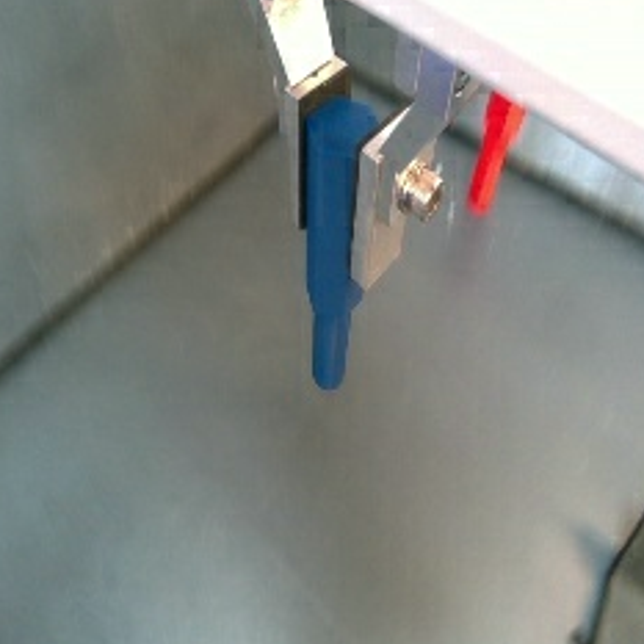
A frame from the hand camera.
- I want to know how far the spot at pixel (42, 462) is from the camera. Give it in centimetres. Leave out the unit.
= 20.1
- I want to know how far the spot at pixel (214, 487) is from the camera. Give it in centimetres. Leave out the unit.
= 19.9
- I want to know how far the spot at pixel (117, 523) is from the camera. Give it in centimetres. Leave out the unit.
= 19.0
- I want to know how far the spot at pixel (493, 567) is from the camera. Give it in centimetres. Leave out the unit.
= 18.7
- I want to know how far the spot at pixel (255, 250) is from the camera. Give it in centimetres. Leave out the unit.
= 27.0
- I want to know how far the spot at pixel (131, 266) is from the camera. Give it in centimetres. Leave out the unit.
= 26.1
